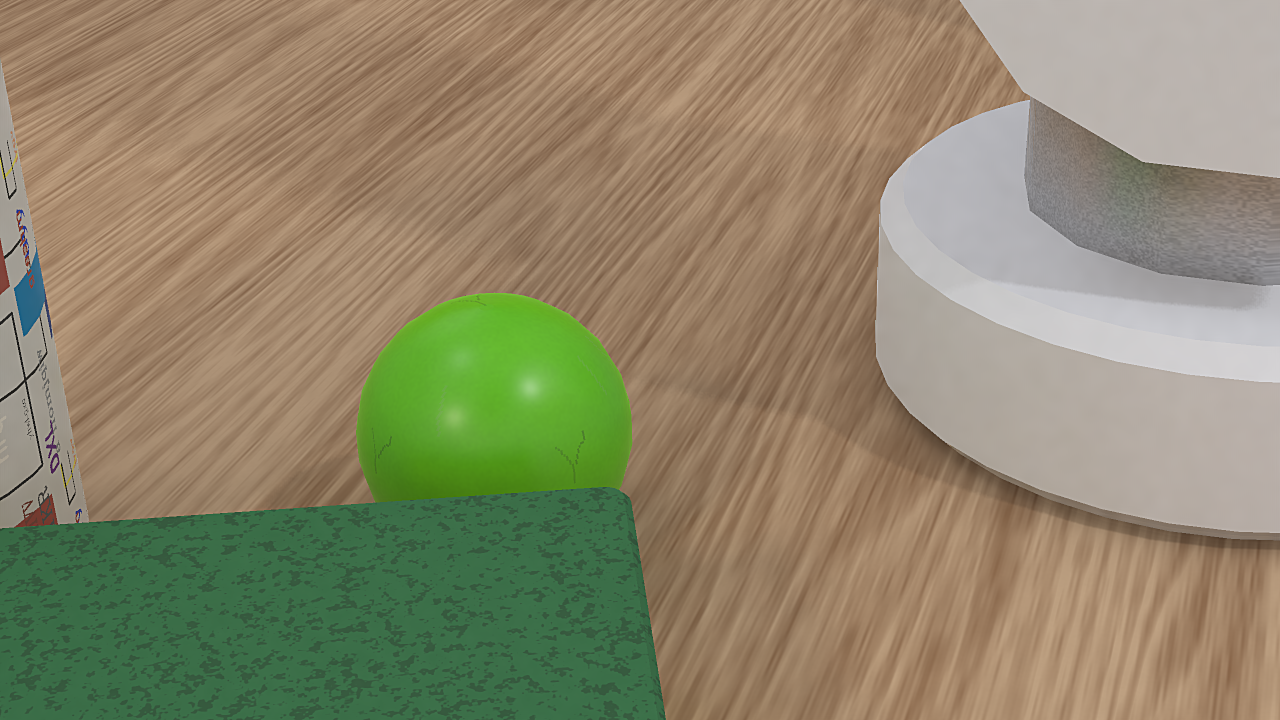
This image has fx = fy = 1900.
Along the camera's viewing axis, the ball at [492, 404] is 0.28 m out.
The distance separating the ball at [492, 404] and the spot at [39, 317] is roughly 0.07 m.
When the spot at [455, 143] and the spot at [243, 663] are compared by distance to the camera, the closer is the spot at [243, 663].
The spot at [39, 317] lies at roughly 0.28 m from the camera.
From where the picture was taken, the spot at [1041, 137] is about 0.33 m away.
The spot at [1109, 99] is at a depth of 0.29 m.
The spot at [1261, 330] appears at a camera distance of 0.29 m.
